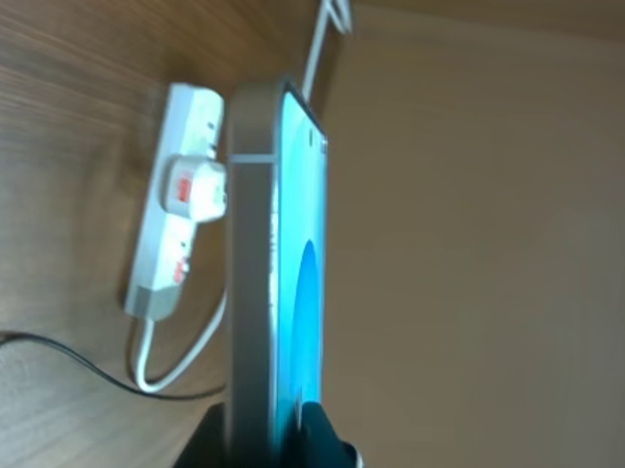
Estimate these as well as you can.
How far is it from the fingertips to the phone at (274, 133)?
Answer: ~5.8 cm
